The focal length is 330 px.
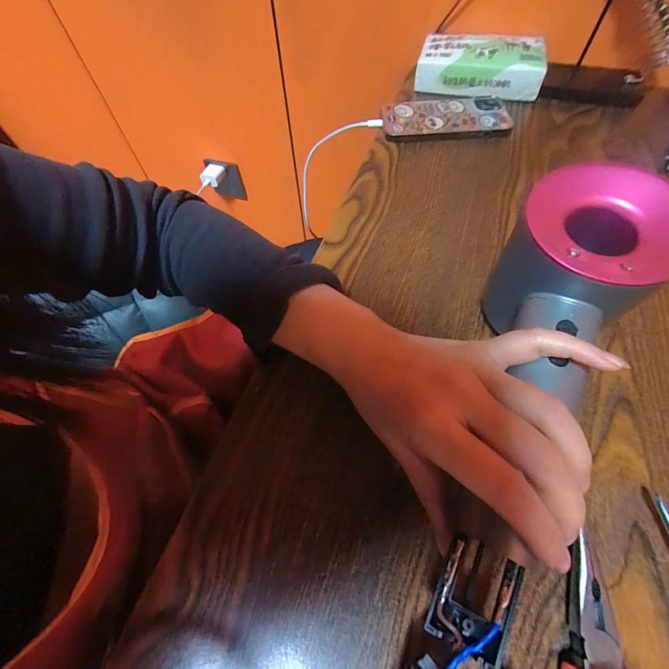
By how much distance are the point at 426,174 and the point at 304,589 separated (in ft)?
1.167

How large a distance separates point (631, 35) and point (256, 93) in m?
0.529

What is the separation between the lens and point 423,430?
0.142 m

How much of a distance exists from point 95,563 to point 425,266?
279 mm

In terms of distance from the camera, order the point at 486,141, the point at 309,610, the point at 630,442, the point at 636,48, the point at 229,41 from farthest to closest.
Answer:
the point at 229,41 → the point at 636,48 → the point at 486,141 → the point at 630,442 → the point at 309,610

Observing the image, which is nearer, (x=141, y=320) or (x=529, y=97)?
(x=529, y=97)

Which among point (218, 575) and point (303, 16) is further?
point (303, 16)

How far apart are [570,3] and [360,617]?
68.6 centimetres

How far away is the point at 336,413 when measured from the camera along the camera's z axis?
0.224 m

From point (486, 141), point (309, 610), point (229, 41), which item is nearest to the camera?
point (309, 610)

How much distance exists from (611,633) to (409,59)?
59.0cm

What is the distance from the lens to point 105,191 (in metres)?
0.229

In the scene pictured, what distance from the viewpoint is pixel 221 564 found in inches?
7.15

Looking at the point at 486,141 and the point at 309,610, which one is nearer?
the point at 309,610

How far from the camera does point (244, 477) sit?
202 mm

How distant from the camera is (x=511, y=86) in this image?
38.3cm

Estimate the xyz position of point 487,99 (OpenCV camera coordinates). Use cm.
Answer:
(17.7, -27.3, 38.5)

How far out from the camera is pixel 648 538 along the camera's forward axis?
0.588 ft

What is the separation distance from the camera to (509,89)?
38.6cm

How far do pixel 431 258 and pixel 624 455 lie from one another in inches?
7.36

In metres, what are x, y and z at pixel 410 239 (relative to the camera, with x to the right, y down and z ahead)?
(0.068, -0.086, 0.300)

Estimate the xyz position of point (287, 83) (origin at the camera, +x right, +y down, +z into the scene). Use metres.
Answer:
(-0.076, -0.410, 0.542)

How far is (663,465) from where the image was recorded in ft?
0.645
